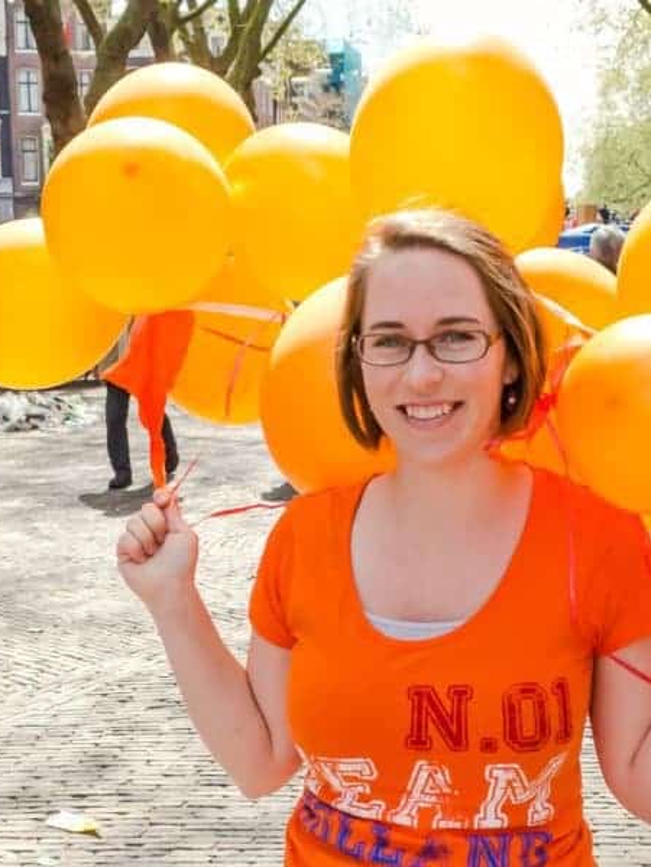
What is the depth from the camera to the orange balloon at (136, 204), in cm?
212.9
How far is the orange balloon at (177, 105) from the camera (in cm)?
249.8
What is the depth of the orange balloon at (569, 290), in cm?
220.1
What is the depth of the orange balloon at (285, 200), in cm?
235.0
